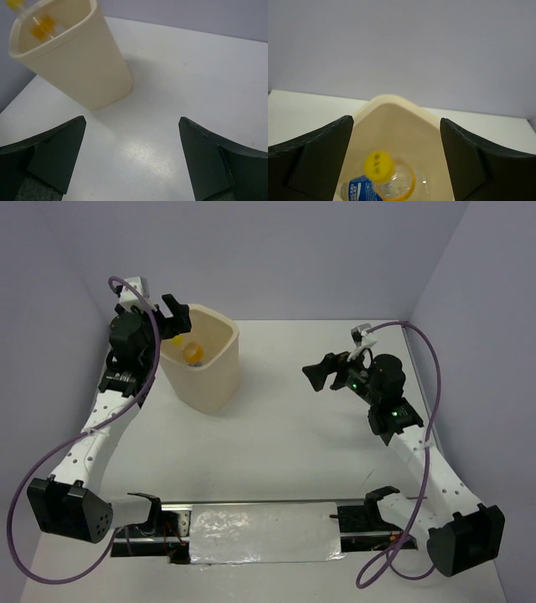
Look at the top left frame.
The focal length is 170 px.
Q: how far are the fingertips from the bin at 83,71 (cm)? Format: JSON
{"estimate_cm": 26.3}
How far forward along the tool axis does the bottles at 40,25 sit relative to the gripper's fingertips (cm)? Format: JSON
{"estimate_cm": 33.6}
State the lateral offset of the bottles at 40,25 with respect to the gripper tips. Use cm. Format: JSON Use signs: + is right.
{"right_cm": -24.9}
